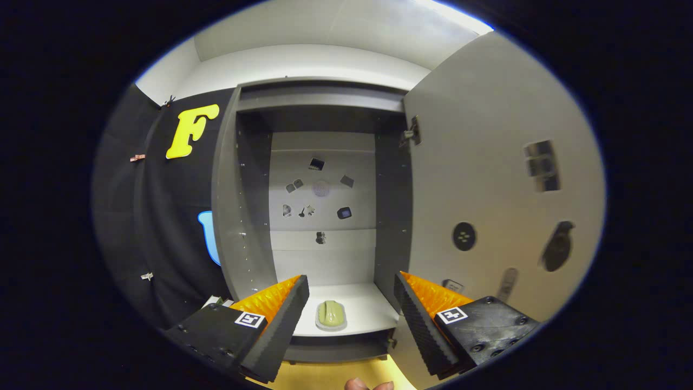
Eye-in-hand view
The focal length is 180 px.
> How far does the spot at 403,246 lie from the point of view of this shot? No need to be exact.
About 0.36 m.
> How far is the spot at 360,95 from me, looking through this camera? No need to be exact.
About 0.29 m.
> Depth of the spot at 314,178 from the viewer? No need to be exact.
About 0.52 m.
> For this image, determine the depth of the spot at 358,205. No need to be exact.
About 0.55 m.
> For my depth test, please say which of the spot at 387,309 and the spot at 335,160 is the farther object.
The spot at 335,160.
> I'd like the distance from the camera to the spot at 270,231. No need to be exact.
About 0.50 m.
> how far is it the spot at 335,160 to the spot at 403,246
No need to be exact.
About 0.34 m.
